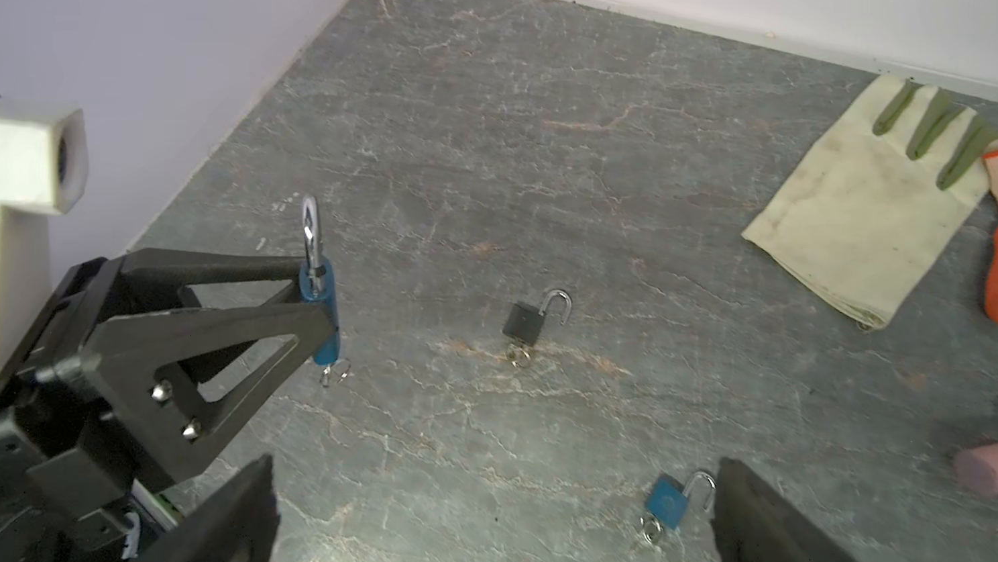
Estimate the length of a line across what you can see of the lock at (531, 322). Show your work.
Real size ≈ 7.7 cm
Edges: (507, 349), (561, 289)
Apparent size = √((561 - 507)² + (349 - 289)²) = 81 px
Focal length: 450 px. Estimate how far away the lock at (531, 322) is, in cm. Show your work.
Distance = focal length · real size / apparent size = 450 · 7.7 / 81 = 42.8 cm
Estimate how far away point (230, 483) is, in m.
0.09
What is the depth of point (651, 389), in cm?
39.4
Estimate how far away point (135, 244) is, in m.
0.58
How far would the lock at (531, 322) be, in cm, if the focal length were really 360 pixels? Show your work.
Distance = focal length · real size / apparent size = 360 · 7.7 / 81 = 34.2 cm
